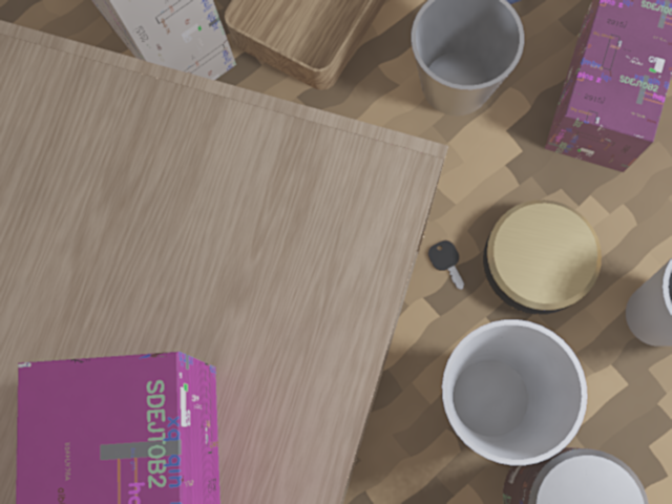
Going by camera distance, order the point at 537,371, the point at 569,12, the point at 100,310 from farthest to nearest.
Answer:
1. the point at 569,12
2. the point at 537,371
3. the point at 100,310

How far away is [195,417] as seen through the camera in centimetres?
35.3

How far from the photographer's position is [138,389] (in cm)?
32.6

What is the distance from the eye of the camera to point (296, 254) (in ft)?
1.379

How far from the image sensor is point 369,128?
0.433 metres

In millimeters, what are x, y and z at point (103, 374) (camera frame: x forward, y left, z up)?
(328, 93, -49)

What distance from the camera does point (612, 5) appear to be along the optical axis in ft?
2.023

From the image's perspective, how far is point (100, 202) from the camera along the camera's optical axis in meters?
0.431

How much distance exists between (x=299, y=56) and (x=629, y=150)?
0.277 meters

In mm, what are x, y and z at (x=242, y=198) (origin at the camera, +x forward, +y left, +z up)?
(428, 49, 28)

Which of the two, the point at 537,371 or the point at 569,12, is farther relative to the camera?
the point at 569,12

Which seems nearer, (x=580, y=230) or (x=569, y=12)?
(x=580, y=230)

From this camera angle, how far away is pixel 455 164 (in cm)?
67.1

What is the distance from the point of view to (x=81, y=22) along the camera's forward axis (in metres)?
0.712

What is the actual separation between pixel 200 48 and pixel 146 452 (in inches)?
15.57

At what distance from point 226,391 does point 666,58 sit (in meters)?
0.415

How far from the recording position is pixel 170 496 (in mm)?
317

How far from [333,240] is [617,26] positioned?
328 mm

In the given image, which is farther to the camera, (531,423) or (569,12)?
(569,12)

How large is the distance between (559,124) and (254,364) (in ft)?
1.096

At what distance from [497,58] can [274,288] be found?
335mm

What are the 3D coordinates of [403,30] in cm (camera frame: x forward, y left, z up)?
(69.8, -5.7, 18.7)

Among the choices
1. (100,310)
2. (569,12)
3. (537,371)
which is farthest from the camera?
(569,12)
